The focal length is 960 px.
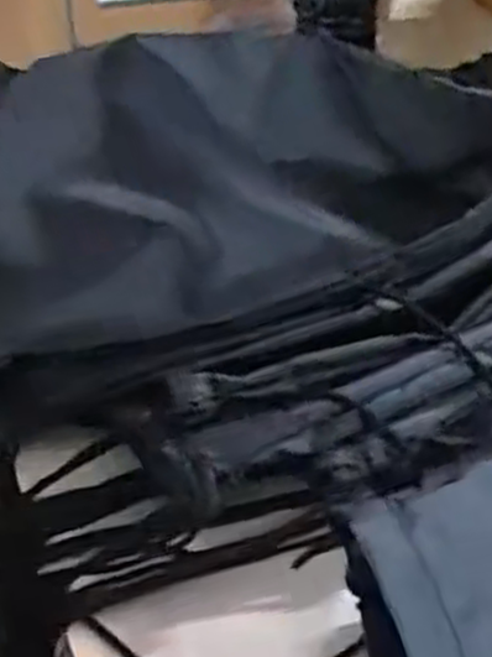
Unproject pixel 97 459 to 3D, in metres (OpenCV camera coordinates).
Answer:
(-0.075, 0.067, 0.489)

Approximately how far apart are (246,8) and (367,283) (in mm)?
331

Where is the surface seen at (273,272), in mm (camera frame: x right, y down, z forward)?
(17, -32, 561)

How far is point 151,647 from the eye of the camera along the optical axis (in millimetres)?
431

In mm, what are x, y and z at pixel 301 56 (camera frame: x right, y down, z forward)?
(38, -181, 645)

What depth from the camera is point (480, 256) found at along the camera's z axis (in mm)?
543

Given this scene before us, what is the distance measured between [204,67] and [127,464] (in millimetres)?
289

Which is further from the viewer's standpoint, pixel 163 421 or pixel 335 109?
pixel 335 109

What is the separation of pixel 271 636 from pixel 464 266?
0.769ft

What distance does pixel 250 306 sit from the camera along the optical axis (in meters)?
0.538

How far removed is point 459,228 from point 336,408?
148 mm

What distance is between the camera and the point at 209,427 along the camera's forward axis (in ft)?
1.581

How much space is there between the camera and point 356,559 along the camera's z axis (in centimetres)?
44.6

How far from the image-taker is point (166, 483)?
467mm

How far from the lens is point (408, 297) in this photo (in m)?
0.531

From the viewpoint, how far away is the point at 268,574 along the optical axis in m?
0.465

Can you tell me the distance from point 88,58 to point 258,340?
25.8 centimetres

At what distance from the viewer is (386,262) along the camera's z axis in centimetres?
54.1

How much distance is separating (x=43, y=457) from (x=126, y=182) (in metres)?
0.176
